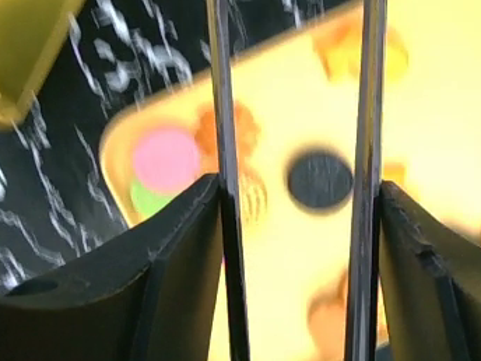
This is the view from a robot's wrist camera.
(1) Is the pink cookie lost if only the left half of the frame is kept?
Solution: No.
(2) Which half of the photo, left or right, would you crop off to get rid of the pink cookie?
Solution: Left.
